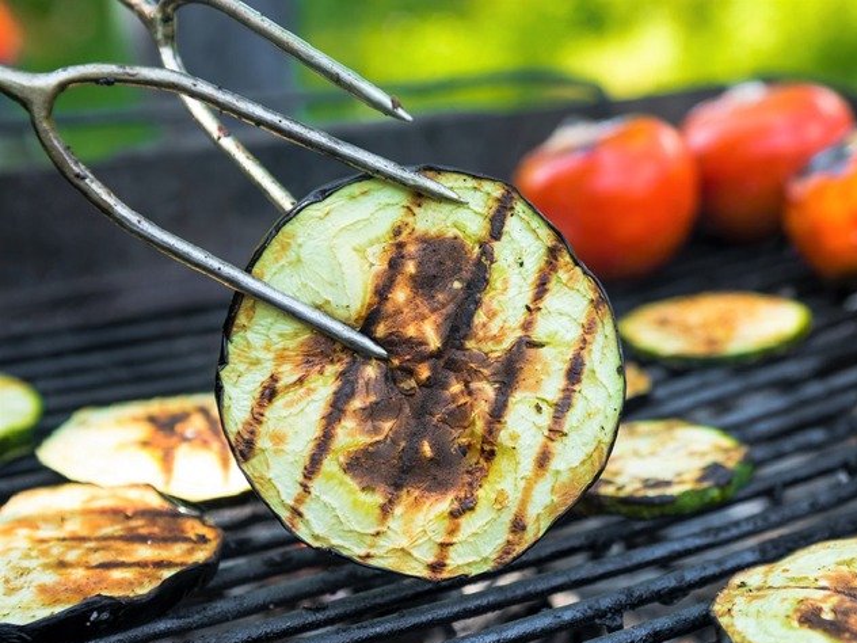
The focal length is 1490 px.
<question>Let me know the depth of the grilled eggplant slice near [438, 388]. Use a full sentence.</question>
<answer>The grilled eggplant slice near [438, 388] has a depth from the camera of 32.7 cm.</answer>
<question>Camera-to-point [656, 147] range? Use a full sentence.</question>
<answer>The camera is separated from point [656, 147] by 55.7 cm.</answer>
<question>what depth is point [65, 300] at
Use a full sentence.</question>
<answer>Along the camera's viewing axis, point [65, 300] is 52.8 cm out.</answer>
